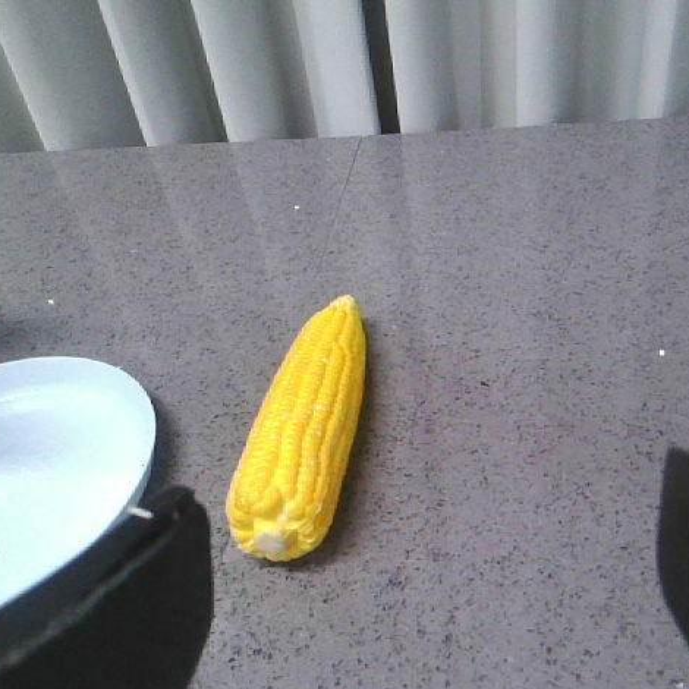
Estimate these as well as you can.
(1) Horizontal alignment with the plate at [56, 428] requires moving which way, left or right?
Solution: I'm going with left.
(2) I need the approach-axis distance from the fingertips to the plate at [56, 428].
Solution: Still 26.9 cm.
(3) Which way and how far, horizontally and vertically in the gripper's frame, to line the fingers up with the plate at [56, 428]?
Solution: The gripper should go 21.4 cm to the left and 12.4 cm down.
